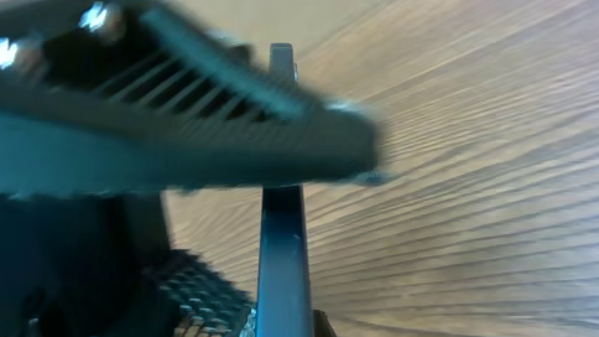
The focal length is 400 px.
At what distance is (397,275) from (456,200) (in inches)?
2.46

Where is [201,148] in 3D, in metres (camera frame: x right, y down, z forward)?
(-0.015, -0.003, 0.062)

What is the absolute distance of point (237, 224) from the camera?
1.449ft

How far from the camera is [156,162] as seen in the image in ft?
0.203

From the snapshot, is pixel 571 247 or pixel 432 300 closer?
pixel 571 247

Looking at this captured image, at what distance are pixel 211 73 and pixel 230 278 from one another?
34.2cm

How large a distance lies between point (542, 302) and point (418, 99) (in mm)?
196

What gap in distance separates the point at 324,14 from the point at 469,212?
0.364 metres

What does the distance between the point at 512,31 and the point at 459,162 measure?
0.394ft

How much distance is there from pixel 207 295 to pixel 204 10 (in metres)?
0.512

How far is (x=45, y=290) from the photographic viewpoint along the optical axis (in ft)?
0.376

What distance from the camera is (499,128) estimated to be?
10.68 inches

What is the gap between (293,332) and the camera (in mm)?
63

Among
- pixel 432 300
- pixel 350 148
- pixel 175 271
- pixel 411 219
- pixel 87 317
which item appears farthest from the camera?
pixel 411 219

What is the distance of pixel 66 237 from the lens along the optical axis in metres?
0.118

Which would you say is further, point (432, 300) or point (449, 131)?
point (449, 131)

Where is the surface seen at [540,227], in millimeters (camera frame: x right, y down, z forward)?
(130, 32, 216)

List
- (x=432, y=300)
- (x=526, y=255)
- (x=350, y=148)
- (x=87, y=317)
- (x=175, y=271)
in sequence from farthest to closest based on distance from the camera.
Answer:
(x=432, y=300) > (x=526, y=255) > (x=175, y=271) > (x=87, y=317) > (x=350, y=148)

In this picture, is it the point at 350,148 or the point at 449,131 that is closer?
the point at 350,148

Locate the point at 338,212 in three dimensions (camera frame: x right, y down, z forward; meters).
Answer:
(0.033, 0.037, 0.337)

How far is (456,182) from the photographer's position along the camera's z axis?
271mm

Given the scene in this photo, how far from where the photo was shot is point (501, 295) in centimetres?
21.0

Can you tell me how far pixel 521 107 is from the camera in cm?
26.8
